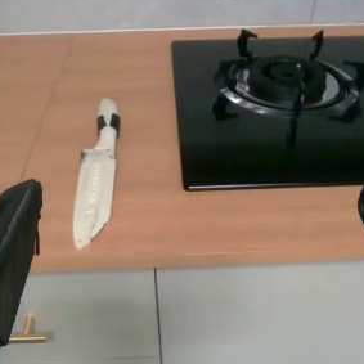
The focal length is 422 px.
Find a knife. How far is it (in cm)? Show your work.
Location: (95, 180)
Opposite edges: (79, 171), (115, 176)
Span in the image = √((115 - 79)² + (176 - 171)²) = 36 px
Real span ≈ 4.2 cm
Distance = focal length × real span / span in the image = 422 × 4.2 / 36 = 49.2 cm
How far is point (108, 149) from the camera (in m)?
0.507
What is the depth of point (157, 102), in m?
0.609
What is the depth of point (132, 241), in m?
0.428
